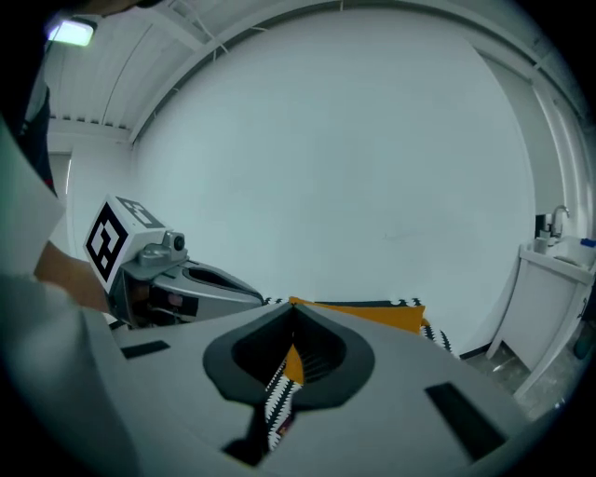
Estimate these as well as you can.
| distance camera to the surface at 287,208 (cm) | 66.7 |
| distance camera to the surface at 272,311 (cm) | 8.9 |
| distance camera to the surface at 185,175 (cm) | 91.8 |
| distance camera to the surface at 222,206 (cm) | 80.3 |
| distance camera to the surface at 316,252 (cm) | 64.6 |
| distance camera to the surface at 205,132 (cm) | 80.8 |
